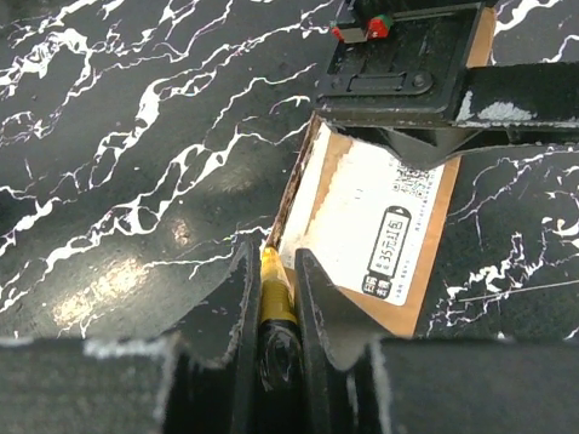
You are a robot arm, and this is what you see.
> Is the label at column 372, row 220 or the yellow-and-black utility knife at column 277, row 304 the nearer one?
The yellow-and-black utility knife
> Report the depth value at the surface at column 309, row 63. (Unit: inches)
12.5in
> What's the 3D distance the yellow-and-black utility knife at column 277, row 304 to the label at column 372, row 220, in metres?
0.121m
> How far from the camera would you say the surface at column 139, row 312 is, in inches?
12.0in
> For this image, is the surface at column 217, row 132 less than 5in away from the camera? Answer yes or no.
No
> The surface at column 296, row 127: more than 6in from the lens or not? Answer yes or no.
Yes
